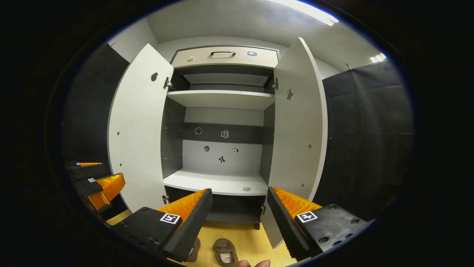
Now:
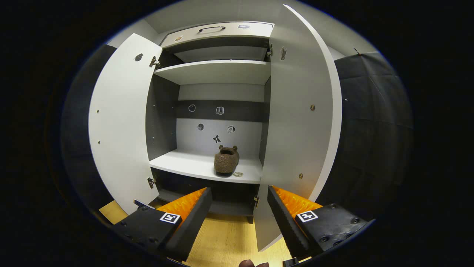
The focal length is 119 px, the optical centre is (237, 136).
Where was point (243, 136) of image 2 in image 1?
[246, 156]
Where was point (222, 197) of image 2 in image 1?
[230, 210]
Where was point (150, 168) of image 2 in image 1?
[164, 186]
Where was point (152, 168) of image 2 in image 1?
[165, 186]
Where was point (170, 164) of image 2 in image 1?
[181, 182]
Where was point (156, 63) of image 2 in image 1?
[169, 84]
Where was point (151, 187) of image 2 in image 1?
[165, 203]
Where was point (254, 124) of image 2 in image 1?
[255, 146]
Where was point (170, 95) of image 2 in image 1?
[177, 117]
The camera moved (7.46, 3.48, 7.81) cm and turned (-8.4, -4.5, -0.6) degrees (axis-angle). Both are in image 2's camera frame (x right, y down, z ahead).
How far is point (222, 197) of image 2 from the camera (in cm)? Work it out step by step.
In image 1: (230, 210)
Lens distortion: too large to triangulate
Estimated depth ≈ 49.8 cm
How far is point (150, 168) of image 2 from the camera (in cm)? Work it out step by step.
In image 1: (164, 186)
Lens distortion: too large to triangulate
Estimated depth ≈ 39.6 cm
